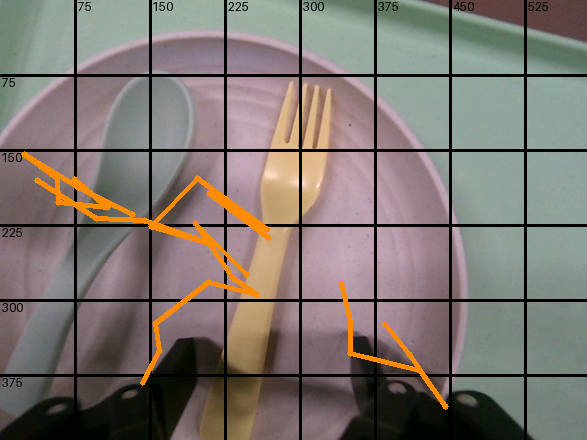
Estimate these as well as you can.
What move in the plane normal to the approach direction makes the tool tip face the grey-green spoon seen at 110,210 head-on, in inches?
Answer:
2.5 to the left, 2.6 up
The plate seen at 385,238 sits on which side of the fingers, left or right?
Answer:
right
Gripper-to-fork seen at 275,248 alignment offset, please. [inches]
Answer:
0.1 to the right, 2.0 up
